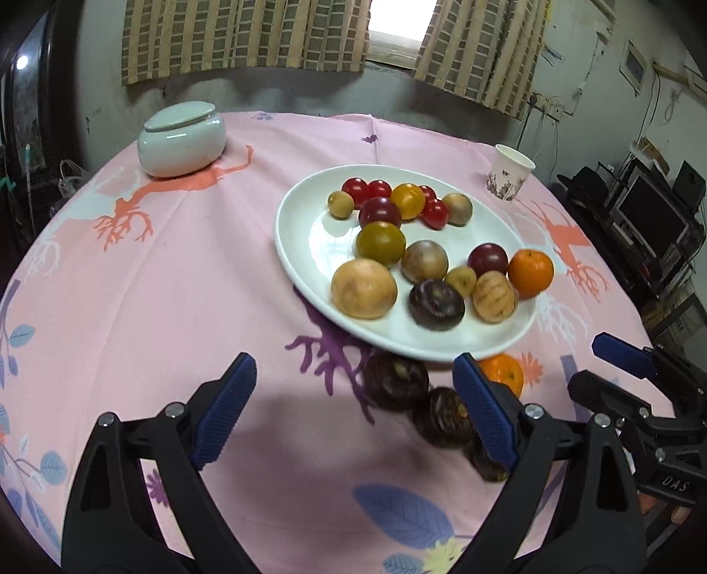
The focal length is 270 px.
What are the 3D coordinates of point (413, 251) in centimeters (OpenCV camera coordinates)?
(4.8, -2.4, 21.6)

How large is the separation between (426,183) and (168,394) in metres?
0.344

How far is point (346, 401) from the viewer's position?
0.161m

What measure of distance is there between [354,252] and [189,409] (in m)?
0.194

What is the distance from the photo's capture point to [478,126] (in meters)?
0.903

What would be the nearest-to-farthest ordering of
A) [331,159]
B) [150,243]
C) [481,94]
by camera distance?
[150,243] < [331,159] < [481,94]

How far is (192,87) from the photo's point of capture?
0.681m

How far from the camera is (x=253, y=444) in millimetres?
131

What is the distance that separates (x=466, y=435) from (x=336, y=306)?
11.9cm

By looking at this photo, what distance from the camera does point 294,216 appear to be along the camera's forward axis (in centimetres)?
23.7

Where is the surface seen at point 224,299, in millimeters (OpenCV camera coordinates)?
(-99, 14, 192)

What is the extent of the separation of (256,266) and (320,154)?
226 mm

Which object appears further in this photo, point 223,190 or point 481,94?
point 481,94

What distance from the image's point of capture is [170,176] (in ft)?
0.944

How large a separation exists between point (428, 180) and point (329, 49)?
0.664 meters

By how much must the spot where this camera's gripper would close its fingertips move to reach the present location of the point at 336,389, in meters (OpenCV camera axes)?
(-0.011, 0.036, 0.035)

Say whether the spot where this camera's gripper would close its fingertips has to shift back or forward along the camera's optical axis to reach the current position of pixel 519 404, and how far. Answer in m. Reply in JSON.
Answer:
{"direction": "back", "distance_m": 0.058}

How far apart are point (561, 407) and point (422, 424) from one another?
152 mm

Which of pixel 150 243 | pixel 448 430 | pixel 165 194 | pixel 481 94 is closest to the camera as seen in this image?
pixel 448 430

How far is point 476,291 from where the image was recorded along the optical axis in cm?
20.5

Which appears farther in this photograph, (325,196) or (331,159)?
(331,159)

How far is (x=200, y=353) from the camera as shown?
160mm

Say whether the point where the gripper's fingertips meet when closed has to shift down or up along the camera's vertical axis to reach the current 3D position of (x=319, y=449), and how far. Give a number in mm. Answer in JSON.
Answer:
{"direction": "down", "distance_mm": 65}

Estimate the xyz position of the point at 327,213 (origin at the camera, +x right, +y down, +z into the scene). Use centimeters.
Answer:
(-2.7, -6.8, 26.9)

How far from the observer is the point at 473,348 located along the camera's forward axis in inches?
6.87

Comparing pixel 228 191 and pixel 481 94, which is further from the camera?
pixel 481 94

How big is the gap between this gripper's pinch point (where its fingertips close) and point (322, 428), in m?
0.060
